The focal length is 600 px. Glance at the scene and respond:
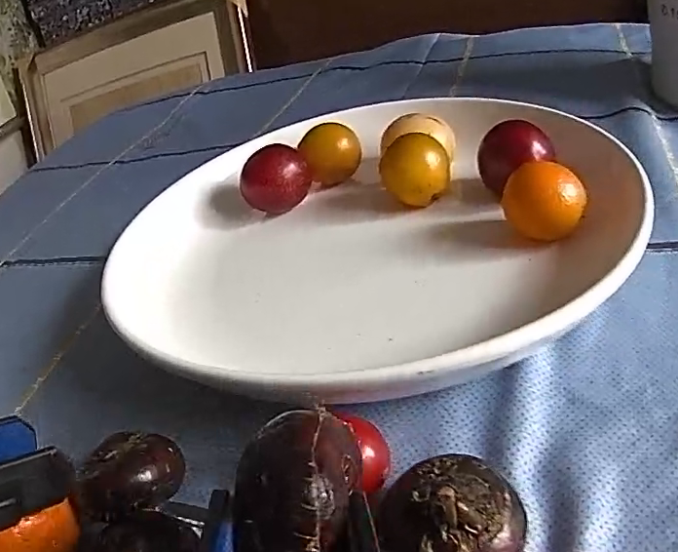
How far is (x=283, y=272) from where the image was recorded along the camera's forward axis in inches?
11.44

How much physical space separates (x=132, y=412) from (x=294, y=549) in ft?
0.54

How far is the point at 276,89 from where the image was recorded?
0.61 metres

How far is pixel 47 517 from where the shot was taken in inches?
6.48

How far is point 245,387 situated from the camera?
185 mm

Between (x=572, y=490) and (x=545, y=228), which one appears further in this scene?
(x=545, y=228)

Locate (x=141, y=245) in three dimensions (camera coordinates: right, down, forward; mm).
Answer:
(-102, -17, 301)

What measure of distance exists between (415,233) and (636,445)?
15.3 centimetres

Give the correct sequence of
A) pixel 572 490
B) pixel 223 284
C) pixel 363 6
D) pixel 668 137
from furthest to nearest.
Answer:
pixel 363 6
pixel 668 137
pixel 223 284
pixel 572 490

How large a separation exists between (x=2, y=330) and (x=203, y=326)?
16.8 cm

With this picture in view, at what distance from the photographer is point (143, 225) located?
12.30 inches

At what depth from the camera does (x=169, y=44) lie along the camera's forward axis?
1.22 metres

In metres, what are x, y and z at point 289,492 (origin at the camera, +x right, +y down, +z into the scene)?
(-0.009, 0.038, 0.102)

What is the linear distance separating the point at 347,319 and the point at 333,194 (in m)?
0.12

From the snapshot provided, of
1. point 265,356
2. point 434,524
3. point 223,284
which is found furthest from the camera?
point 223,284

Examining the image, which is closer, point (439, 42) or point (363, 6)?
point (439, 42)

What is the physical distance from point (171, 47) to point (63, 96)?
336 mm

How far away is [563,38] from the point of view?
1.798 ft

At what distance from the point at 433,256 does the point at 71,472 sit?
0.593 ft

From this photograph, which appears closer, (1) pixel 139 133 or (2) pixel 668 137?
(2) pixel 668 137

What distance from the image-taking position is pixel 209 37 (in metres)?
1.20

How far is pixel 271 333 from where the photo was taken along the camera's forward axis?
252mm

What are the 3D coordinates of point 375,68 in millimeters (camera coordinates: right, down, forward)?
(39, -209, 581)
